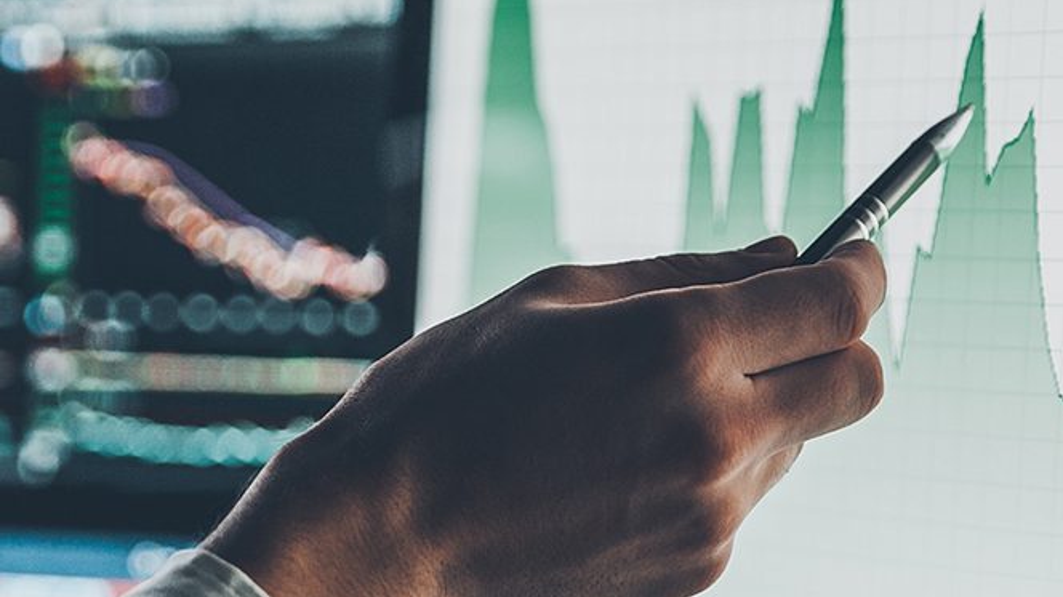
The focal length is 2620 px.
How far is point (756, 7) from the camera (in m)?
0.721
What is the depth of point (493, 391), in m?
0.615
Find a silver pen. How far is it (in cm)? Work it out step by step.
Position in the image: (892, 186)
Opposite edges: (801, 263), (972, 111)
Size in pixels = sqrt((972 - 801)**2 + (263 - 111)**2) = 229 px
Physical size ~ 5.8 cm
Depth = focal length * physical size / size in pixels = 2620 * 5.8 / 229 = 66.4 cm
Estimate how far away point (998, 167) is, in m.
0.675
